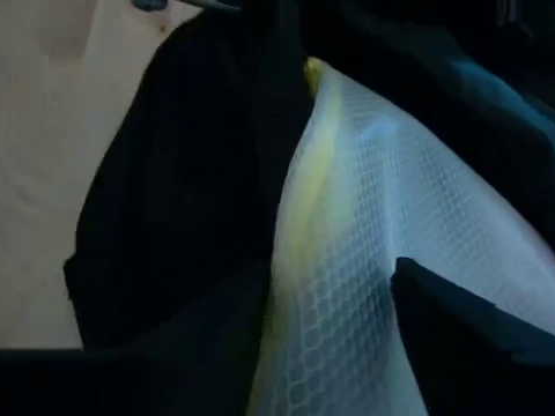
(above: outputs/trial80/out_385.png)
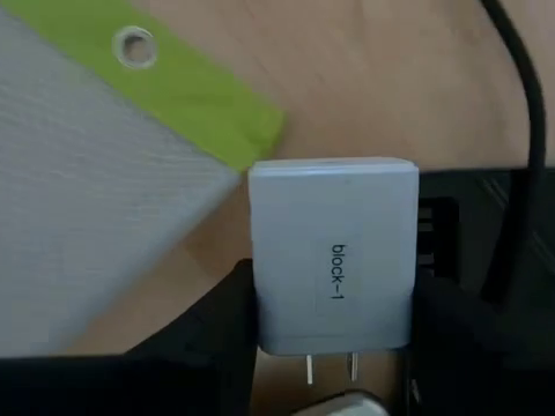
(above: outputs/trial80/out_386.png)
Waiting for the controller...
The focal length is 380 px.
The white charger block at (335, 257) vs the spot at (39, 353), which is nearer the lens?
The white charger block at (335, 257).
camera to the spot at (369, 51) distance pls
Roughly 12.7 cm.
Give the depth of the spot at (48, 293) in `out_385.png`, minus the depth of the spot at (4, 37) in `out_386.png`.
2.9 cm.
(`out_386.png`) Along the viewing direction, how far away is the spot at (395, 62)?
Roughly 12.7 cm.
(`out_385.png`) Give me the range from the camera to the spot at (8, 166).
Roughly 17.4 cm.
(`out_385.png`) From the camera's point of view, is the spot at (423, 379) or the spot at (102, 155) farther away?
The spot at (102, 155).
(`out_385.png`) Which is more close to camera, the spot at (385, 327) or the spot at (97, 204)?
The spot at (385, 327).
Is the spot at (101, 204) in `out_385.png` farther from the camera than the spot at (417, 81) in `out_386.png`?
Yes.
